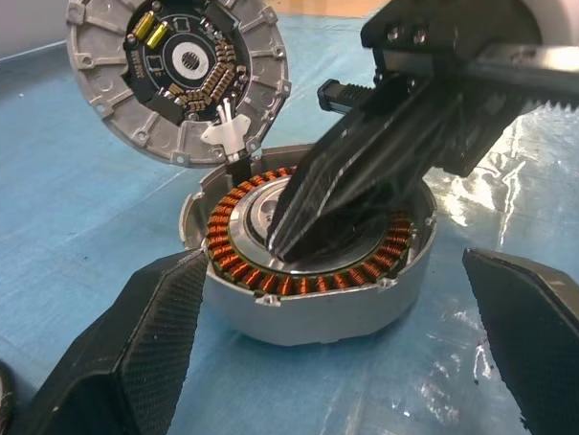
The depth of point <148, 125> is 5 in.
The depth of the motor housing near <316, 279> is 5 in.
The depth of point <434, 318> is 6 in.
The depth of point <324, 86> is 7 in.
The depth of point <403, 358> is 5 in.
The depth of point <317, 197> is 4 in.
